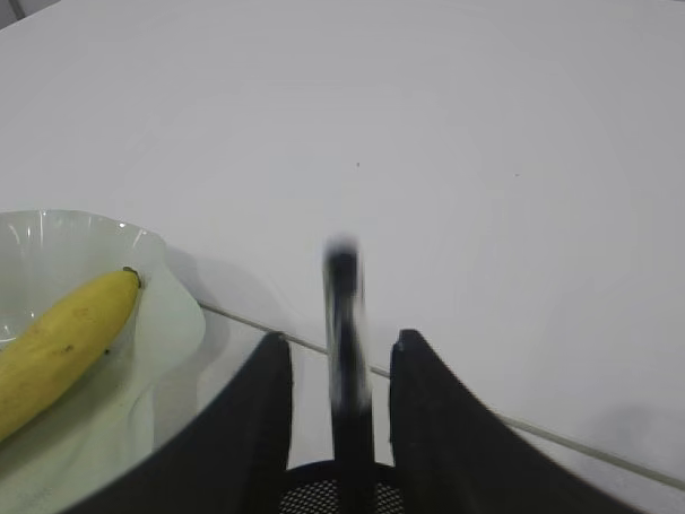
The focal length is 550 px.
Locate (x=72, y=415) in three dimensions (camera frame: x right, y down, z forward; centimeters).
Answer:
(-13.5, 7.9, 28.5)

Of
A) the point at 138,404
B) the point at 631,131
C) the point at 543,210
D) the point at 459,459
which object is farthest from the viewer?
the point at 631,131

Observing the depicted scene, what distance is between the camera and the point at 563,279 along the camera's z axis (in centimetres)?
32.9

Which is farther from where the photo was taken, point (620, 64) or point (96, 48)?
point (96, 48)

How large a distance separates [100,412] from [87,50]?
1.591 ft

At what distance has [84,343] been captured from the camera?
0.274m

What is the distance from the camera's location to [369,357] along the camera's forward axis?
301mm

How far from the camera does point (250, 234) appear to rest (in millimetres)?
378

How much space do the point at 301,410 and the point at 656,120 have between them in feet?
1.195

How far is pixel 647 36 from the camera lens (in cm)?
54.5

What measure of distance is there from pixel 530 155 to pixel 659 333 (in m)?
0.171

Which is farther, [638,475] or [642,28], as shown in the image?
[642,28]

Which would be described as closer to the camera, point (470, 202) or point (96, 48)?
point (470, 202)

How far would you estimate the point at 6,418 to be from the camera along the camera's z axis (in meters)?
0.255

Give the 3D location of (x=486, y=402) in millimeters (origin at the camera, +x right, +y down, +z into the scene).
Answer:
(71, 72, 278)

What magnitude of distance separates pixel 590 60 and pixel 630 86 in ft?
0.182

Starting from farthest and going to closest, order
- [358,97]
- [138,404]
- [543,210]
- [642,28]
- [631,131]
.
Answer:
1. [642,28]
2. [358,97]
3. [631,131]
4. [543,210]
5. [138,404]

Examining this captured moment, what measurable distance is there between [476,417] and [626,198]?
34.5cm

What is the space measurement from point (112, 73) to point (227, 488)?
594 mm

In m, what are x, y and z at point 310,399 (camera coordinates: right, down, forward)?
(-0.016, 0.072, 0.286)

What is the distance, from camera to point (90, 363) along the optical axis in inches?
11.09

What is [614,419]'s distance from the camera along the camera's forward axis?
267 mm

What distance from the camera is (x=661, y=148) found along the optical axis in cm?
41.3
